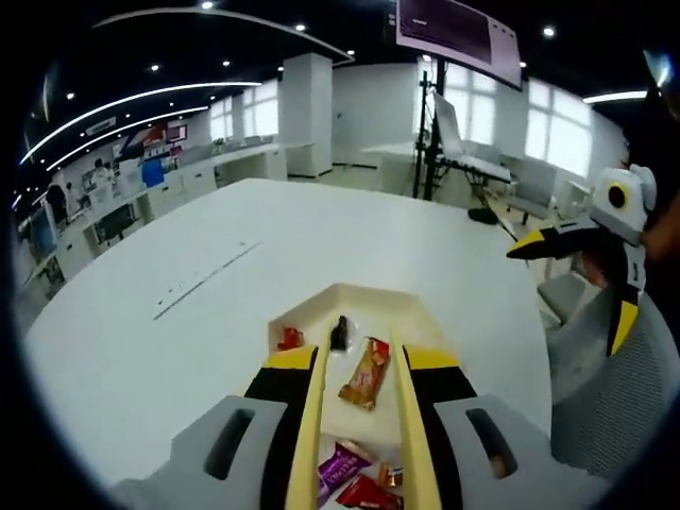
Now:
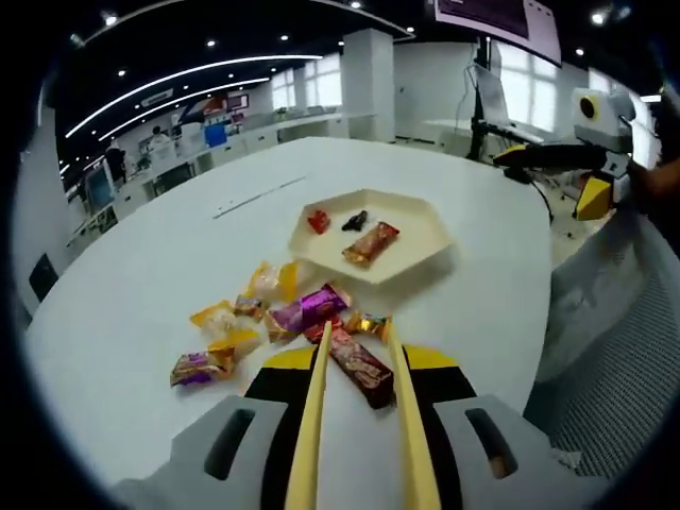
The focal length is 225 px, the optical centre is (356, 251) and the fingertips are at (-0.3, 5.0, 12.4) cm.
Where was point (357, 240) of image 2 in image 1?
[353, 376]
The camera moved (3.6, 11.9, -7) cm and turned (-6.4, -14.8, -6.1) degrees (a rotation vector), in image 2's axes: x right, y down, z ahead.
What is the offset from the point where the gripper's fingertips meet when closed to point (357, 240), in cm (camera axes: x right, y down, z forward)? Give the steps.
Match in image 1: (353, 376)
Lens distortion: too large to triangulate
Depth ≈ 28.3 cm
Right of the camera = (x − centre x) × depth ÷ focal length = (357 − 356) × 28.3 ÷ 225 = 0.1 cm
Down from the camera = (y − centre y) × depth ÷ focal length = (240 − 251) × 28.3 ÷ 225 = -1.4 cm
From the fingertips = (right, down, depth) − fingertips = (0.1, -1.4, 28.3) − (-0.3, 5.0, 12.4) = (0.4, -6.4, 15.9) cm
Is that point where the fingertips would close? no
